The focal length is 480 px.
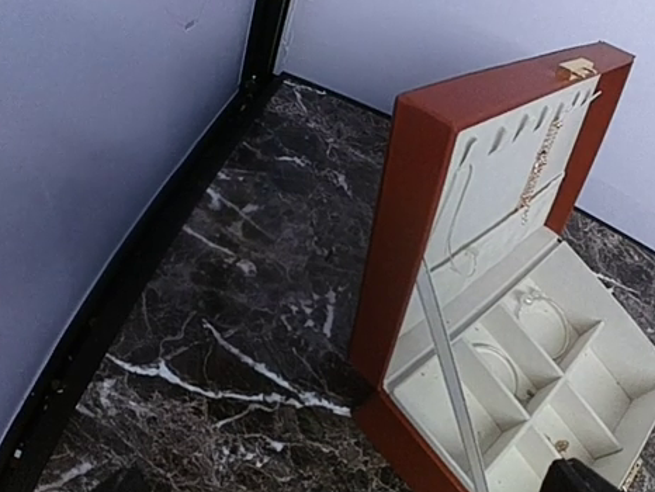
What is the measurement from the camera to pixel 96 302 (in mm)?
338

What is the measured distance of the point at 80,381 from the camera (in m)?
0.281

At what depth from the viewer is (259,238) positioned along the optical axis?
0.381 metres

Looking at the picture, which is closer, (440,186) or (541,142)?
(440,186)

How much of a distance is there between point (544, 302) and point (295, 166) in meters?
0.262

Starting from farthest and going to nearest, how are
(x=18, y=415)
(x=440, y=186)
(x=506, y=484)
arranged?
1. (x=506, y=484)
2. (x=18, y=415)
3. (x=440, y=186)

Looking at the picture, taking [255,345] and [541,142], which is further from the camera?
[255,345]

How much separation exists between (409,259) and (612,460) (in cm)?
26.6

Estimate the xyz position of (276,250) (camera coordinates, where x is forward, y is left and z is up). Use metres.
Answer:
(0.378, 0.040, -0.004)

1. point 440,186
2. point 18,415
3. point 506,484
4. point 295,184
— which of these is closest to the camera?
point 440,186

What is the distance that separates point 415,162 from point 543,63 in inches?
4.30

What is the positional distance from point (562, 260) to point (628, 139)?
0.646 ft

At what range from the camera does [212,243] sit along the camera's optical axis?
1.205 feet

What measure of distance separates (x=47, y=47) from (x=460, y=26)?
382mm

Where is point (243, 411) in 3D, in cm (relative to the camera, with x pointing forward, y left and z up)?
(30.1, 5.5, -10.8)

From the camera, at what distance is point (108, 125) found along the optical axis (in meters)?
0.286

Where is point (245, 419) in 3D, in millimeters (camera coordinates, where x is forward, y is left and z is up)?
(298, 54, -113)

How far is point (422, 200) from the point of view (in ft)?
0.606

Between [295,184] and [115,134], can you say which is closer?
[115,134]

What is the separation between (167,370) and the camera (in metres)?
0.303

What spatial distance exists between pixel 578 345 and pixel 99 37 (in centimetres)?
42.0

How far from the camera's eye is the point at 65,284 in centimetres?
30.3

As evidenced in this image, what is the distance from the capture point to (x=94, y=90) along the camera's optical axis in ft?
0.824
